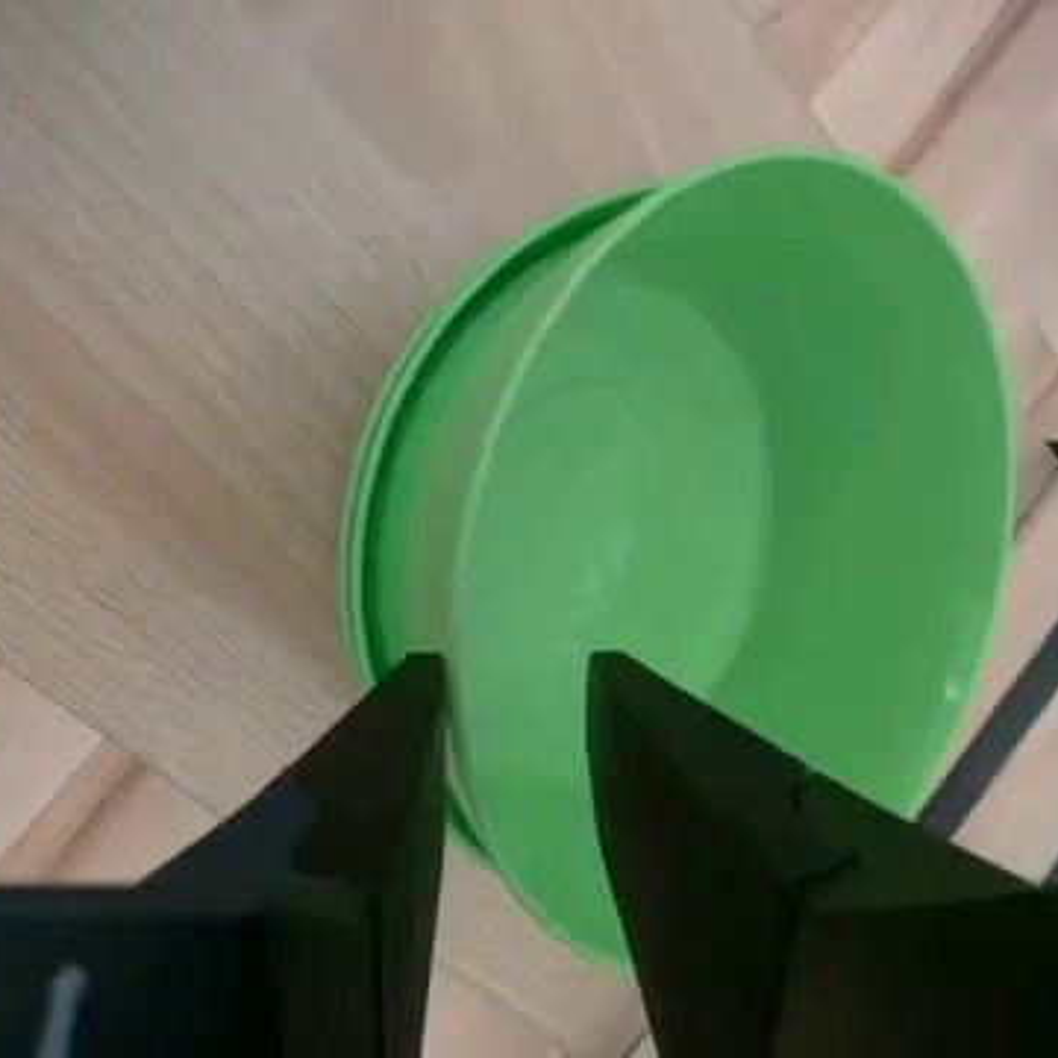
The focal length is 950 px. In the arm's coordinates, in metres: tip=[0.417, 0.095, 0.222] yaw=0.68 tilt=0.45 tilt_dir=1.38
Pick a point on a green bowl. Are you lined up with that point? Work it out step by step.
Green bowl: pixel (695, 471)
Where the gripper would land: (344, 610)
Error right in the image ≈ 0.068 m
Error up in the image ≈ 0.027 m
Image right, in the arm's axes = (cos(yaw), sin(yaw)) = (cos(0.68), sin(0.68)) = (0.778, 0.629)
Image up, in the arm's axes = (-sin(yaw), cos(yaw)) = (-0.629, 0.778)
Move = error right × image right + error up × image up = 0.068 × (0.778, 0.629) + 0.027 × (-0.629, 0.778) = (0.036, 0.064) m
Target = tip + move = (0.417, 0.095) + (0.036, 0.064) = (0.453, 0.159) m
Distance to move = √(0.036² + 0.064²) = 0.073 m
Lined up (within 0.02 m)? 0.073 ≥ 0.02, so no
